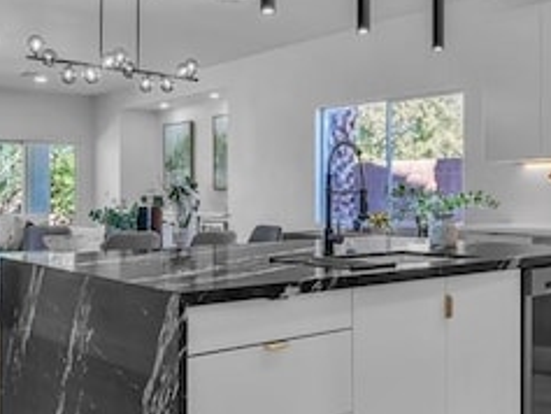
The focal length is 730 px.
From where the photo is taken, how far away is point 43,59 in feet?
16.2

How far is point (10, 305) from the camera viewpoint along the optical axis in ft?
8.67

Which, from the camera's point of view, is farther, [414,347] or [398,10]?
[398,10]

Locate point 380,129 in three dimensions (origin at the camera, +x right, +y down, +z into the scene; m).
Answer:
(0.96, -0.72, 6.73)

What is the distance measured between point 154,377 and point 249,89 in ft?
21.1

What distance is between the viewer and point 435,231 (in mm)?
3238

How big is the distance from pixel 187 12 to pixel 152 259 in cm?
398

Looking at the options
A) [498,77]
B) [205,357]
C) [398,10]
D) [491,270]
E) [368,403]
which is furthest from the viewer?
[398,10]

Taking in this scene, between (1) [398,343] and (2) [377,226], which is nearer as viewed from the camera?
(1) [398,343]

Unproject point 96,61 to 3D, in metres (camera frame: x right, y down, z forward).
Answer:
(-1.97, -1.59, 7.91)

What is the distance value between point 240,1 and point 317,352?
4.22 metres

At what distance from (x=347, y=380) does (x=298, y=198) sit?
5267 millimetres

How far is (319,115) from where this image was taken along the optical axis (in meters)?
7.14

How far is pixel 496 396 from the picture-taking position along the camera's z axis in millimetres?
2685

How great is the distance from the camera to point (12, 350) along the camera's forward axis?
261cm

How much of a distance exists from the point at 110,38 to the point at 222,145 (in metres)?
2.89

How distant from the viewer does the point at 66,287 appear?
223 centimetres

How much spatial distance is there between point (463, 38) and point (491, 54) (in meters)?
0.53

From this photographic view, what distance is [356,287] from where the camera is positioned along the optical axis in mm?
2159

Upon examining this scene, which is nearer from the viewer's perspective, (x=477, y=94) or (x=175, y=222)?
(x=175, y=222)

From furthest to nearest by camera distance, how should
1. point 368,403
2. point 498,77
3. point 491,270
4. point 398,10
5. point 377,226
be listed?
point 398,10 > point 498,77 > point 377,226 > point 491,270 > point 368,403

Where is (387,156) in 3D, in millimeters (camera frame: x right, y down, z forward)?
(1015, -455, 6673)

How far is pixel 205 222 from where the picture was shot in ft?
29.3
